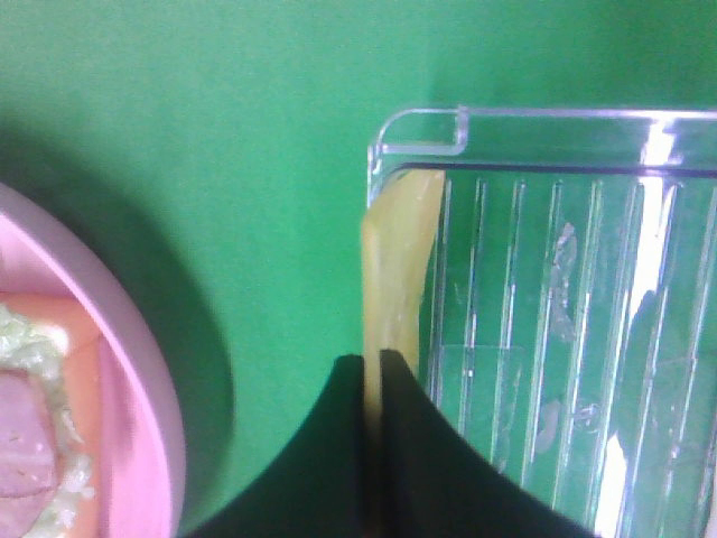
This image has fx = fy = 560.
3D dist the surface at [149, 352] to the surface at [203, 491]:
77 mm.
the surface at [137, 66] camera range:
183 mm.
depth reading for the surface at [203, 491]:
222 mm.
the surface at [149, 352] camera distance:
177 mm.
